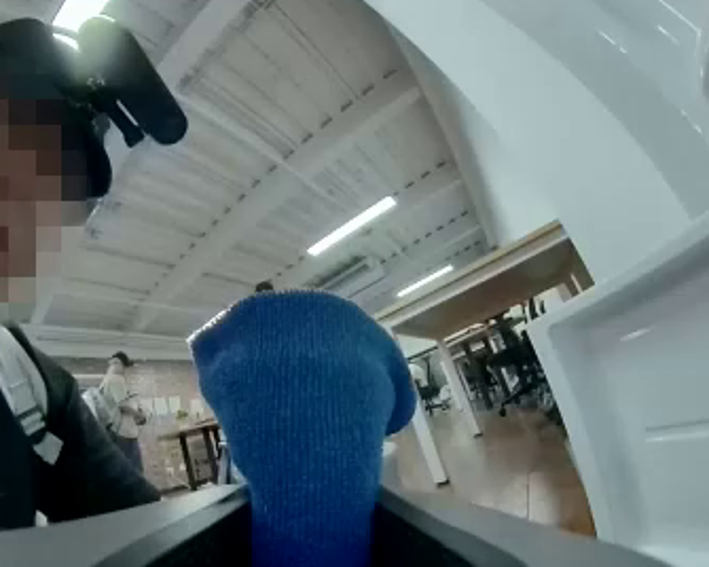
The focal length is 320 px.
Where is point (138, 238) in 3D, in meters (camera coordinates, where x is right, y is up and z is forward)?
(-2.378, 0.573, 3.146)

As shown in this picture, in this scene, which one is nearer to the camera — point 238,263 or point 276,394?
point 276,394

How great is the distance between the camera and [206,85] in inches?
85.91

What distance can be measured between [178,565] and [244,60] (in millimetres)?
2840

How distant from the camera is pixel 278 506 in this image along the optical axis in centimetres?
7.4

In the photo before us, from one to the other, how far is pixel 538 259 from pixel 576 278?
0.683 metres

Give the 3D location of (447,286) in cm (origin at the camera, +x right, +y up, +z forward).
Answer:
(38.8, -0.9, 133.3)

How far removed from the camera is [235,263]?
4058 mm

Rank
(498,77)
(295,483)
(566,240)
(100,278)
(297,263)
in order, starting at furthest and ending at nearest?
(297,263) > (100,278) > (566,240) > (498,77) > (295,483)

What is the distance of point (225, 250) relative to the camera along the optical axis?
3.558m

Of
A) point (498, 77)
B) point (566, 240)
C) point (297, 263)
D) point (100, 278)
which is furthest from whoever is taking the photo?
point (297, 263)

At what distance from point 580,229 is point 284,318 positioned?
2.630 feet

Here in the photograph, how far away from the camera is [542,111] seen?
1.765 feet

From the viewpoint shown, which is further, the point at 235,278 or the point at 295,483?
the point at 235,278

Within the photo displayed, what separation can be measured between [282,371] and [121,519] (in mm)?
60

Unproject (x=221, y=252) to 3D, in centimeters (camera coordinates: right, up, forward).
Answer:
(-153.3, 38.4, 355.5)

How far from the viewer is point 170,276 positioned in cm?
380.7

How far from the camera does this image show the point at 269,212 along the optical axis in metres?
3.506

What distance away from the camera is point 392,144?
338.1 cm

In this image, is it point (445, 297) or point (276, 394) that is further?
point (445, 297)

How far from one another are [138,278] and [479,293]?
13.357ft

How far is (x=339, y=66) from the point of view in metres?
2.484

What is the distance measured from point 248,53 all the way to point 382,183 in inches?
83.47
